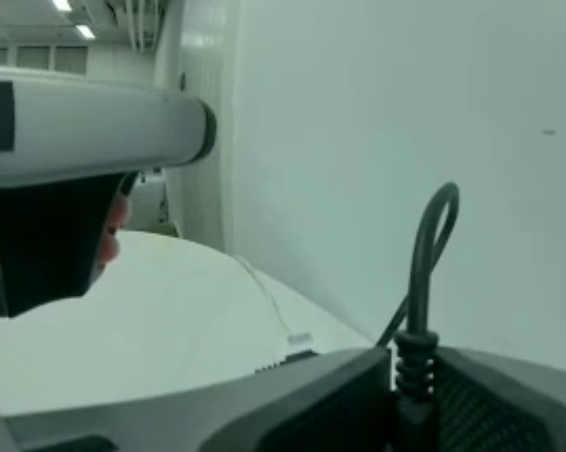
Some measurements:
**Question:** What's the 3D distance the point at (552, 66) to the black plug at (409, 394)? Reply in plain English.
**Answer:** They're about 0.17 m apart.

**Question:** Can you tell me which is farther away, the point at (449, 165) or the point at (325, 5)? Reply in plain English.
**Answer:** My answer is the point at (325, 5).

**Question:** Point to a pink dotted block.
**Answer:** I'd need a view that shows the pink dotted block, and this one doesn't.

